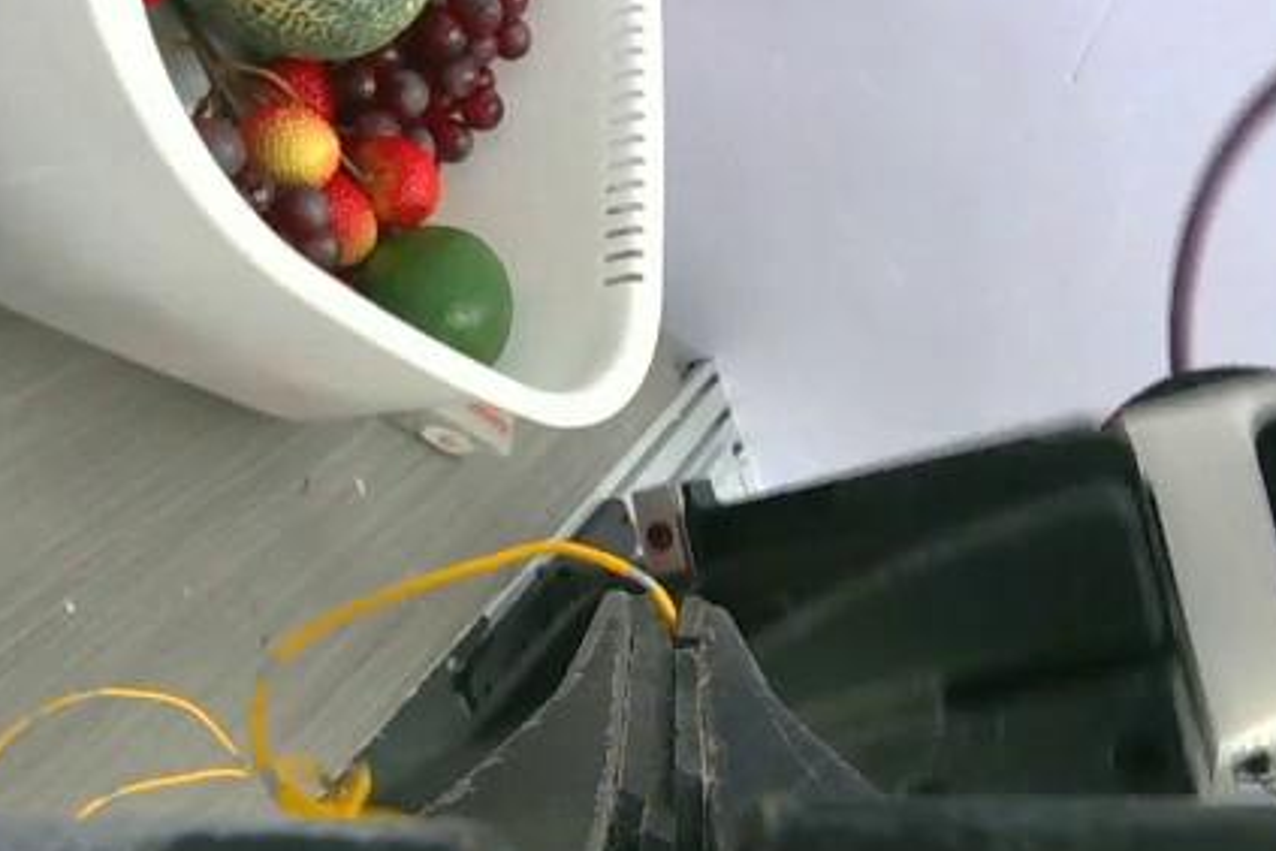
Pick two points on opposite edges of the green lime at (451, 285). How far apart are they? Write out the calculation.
Physical size ~ 6.0 cm
Opposite edges: (380, 245), (512, 319)
Size in the image = sqrt((512 - 380)**2 + (319 - 245)**2) = 151 px
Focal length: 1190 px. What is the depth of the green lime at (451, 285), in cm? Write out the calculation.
Distance = focal length * physical size / size in the image = 1190 * 6.0 / 151 = 47.3 cm
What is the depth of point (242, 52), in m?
0.477
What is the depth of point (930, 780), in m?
0.180
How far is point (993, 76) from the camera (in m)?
0.760
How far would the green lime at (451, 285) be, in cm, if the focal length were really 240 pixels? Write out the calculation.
Distance = focal length * physical size / size in the image = 240 * 6.0 / 151 = 9.5 cm
